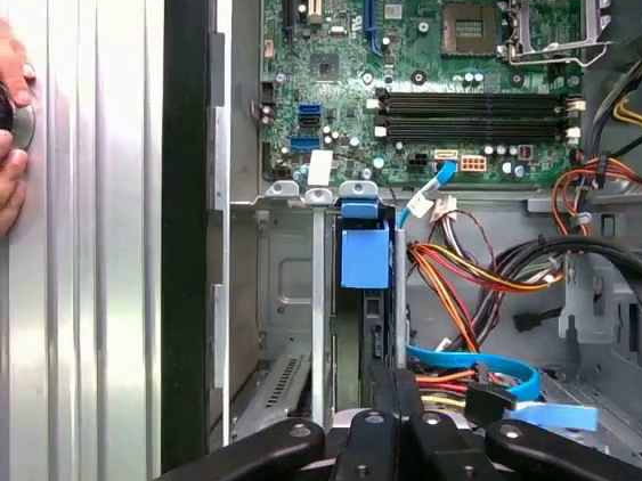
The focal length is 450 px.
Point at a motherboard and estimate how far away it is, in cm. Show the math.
Position in the image: (406, 63)
Opposite edges: (261, 60), (578, 60)
Apparent size = 578 − 261 = 317 px
True size ≈ 24.1 cm
Distance = focal length × true size ÷ apparent size = 450 × 24.1 ÷ 317 = 34.2 cm
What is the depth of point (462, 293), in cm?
35.0
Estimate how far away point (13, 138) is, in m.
0.350
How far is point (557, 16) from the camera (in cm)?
34.2
